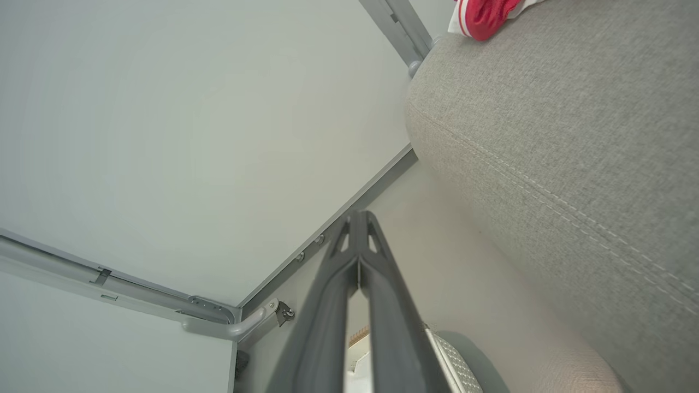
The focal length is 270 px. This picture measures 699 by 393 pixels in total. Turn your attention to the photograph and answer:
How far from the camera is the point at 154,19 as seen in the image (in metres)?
0.498

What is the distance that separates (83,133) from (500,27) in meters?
0.828

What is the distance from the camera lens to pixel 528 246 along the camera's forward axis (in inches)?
8.57

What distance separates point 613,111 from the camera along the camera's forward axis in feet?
0.508

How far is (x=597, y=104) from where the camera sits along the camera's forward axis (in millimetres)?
164

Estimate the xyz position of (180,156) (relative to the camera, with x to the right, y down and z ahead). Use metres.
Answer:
(-0.427, -0.150, 0.666)

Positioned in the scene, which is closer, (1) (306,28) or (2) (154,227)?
(1) (306,28)

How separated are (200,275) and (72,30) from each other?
715 millimetres

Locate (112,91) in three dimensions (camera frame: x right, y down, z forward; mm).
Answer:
(-511, -267, 550)

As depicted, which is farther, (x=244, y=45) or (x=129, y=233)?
(x=129, y=233)

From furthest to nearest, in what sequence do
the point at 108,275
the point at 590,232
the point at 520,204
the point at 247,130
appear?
the point at 108,275
the point at 247,130
the point at 520,204
the point at 590,232

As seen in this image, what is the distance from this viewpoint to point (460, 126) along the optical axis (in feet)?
0.900

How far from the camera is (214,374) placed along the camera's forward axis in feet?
2.626

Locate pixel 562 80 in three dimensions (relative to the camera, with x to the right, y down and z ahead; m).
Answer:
(0.157, -0.100, 0.189)

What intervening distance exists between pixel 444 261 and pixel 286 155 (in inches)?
19.26

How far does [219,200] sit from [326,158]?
12.98 inches

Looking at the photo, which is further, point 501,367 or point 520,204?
point 501,367

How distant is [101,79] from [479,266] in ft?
2.906

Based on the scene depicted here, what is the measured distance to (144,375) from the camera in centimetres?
66.2

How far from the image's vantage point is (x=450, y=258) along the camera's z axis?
0.610m

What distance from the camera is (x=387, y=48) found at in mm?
622

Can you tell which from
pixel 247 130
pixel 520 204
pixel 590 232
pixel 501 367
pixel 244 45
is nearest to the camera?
pixel 590 232

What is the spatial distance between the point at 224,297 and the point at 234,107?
2.338 ft
